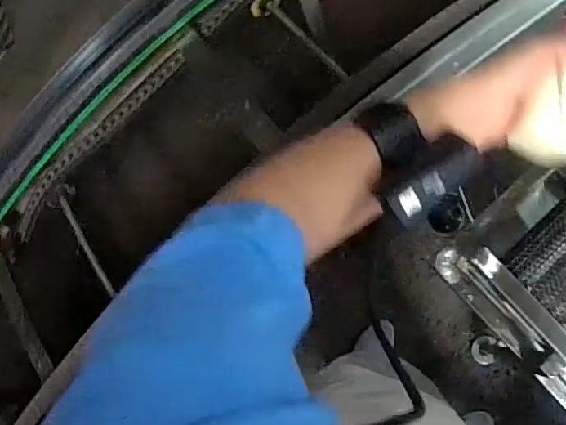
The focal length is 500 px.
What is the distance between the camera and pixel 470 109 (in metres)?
0.35

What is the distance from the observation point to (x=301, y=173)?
33.1 centimetres

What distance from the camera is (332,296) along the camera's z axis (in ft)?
4.43

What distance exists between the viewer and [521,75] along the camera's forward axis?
1.163ft

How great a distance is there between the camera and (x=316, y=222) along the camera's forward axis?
1.088 feet

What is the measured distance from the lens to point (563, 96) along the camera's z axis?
35.1 cm

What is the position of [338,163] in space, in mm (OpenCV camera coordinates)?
(36, -32, 334)

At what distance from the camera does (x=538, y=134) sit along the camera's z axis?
356mm

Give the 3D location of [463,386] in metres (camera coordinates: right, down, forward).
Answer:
(0.493, 0.493, 1.288)

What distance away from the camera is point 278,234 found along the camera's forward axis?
0.31 meters

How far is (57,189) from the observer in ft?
3.08
